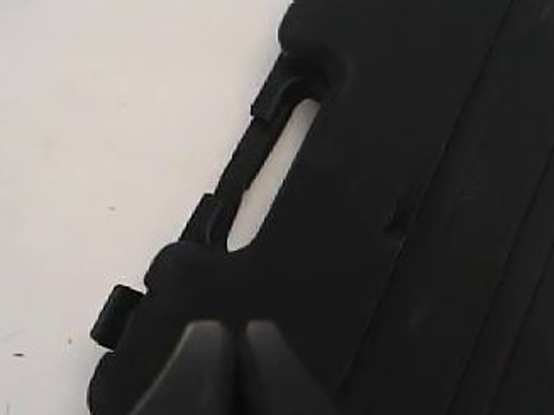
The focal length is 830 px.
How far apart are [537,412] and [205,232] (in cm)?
15.3

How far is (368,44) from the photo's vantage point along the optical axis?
37.8 centimetres

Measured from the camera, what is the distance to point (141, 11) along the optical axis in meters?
0.50

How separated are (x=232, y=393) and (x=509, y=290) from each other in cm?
23.3

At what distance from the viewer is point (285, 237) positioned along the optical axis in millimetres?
348

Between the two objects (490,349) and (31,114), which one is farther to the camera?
(31,114)

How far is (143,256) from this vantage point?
1.415 ft

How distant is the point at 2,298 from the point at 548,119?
0.946ft

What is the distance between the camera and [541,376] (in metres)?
0.30

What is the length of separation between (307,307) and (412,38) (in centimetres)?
13.0

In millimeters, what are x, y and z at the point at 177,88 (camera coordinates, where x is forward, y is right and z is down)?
(471, -57, -68)

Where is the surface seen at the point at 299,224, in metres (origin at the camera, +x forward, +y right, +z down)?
(0.348, 0.009, 0.007)

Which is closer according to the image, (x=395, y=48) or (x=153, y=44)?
(x=395, y=48)

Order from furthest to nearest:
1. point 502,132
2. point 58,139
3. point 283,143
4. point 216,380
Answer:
point 58,139
point 283,143
point 502,132
point 216,380

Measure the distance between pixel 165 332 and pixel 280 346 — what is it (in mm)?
243

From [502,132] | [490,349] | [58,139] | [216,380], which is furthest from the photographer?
[58,139]

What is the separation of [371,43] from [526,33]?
0.06 m

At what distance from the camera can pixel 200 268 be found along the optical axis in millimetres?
347

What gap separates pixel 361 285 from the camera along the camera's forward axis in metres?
0.33

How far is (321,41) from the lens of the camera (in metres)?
0.39

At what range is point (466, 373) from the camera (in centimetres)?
30.4

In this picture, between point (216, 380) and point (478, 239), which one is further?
point (478, 239)

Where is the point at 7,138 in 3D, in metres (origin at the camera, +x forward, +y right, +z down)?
(0.489, -0.161, -0.041)
